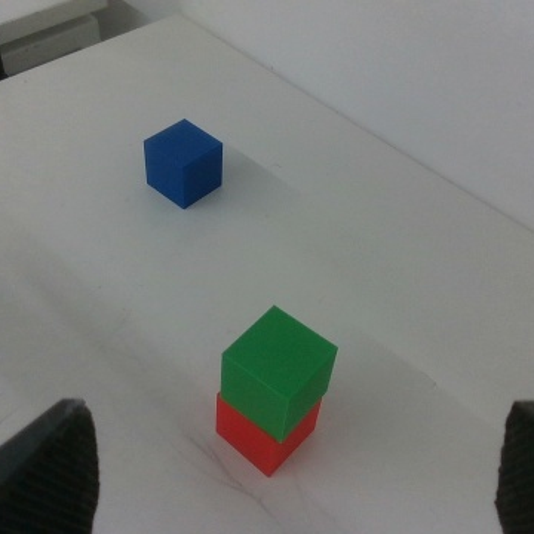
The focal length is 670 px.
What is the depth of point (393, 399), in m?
0.495
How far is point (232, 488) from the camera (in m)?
0.438
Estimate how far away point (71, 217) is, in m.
0.594
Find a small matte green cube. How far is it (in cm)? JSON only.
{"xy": [278, 358], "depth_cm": 38.4}
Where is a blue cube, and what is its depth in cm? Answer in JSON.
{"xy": [183, 150], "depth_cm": 58.4}
